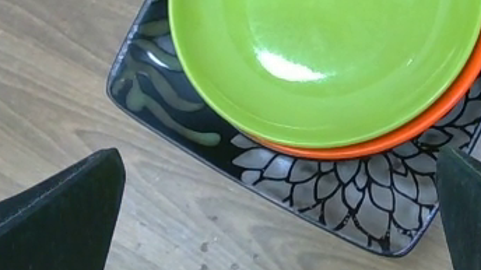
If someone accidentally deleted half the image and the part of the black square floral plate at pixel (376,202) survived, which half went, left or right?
left
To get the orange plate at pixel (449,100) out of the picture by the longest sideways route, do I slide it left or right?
left
